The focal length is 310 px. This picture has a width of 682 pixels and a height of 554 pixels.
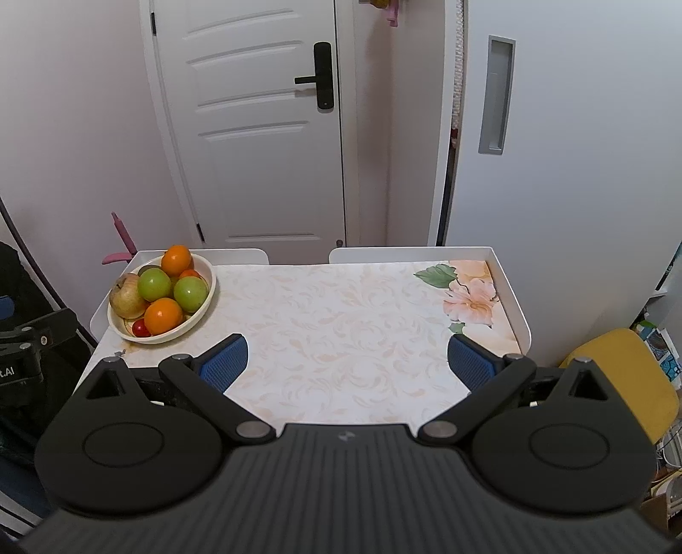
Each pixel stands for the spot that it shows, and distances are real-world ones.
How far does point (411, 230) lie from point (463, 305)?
0.370m

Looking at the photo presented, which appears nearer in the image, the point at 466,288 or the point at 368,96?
the point at 466,288

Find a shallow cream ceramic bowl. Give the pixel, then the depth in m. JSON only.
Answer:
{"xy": [204, 309], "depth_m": 0.427}

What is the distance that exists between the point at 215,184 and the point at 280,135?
0.408 m

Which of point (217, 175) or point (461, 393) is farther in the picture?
point (217, 175)

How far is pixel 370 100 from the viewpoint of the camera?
1.140 m

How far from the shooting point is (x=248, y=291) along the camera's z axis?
496mm

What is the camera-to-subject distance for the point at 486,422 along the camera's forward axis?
0.184 feet

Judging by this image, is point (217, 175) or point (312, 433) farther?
point (217, 175)

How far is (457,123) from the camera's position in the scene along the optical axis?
454mm

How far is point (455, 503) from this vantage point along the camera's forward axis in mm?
37

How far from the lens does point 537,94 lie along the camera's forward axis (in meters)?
0.396

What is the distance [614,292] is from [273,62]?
56.62 inches

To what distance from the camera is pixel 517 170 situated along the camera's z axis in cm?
48.8

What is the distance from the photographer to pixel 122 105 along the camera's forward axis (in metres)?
0.905

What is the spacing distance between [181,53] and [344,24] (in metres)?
0.685

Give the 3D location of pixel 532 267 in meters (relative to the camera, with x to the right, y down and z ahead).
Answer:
(0.424, 0.012, 0.629)

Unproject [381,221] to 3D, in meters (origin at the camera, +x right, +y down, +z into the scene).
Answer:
(0.177, -0.194, 1.508)
